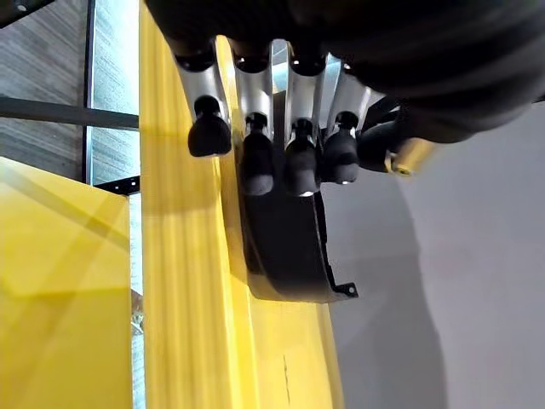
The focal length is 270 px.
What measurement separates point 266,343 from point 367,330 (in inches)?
18.20

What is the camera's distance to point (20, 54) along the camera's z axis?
0.711 m

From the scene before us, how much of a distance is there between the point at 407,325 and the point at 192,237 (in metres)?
0.540

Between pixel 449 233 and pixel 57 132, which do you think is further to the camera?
pixel 57 132

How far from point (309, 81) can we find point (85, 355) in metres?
0.671

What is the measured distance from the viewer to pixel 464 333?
19.21 inches

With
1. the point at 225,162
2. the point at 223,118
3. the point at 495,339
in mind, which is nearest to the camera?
the point at 223,118

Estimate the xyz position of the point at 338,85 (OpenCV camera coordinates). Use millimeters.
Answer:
(22, -49, 97)

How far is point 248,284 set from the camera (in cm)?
12.6

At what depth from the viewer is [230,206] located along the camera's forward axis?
0.124 metres

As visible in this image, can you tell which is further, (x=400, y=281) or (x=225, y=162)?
(x=400, y=281)

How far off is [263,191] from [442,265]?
1.788ft

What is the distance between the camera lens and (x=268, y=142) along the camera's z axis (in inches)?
3.63

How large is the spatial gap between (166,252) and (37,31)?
1.080 metres

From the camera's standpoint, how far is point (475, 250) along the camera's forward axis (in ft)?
1.642

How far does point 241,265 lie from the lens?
123mm

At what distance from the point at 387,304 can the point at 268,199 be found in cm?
51.1

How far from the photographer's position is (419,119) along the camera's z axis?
6.6 cm

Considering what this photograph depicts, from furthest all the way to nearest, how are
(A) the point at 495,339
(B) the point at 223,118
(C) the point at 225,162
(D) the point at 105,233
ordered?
(D) the point at 105,233, (A) the point at 495,339, (C) the point at 225,162, (B) the point at 223,118

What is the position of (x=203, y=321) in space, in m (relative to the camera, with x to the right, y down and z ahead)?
(-0.030, 0.040, 0.106)

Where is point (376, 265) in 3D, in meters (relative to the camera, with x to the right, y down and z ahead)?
(0.206, 0.096, 0.559)

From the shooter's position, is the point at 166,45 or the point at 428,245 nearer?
the point at 166,45

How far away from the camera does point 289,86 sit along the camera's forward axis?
0.086 meters
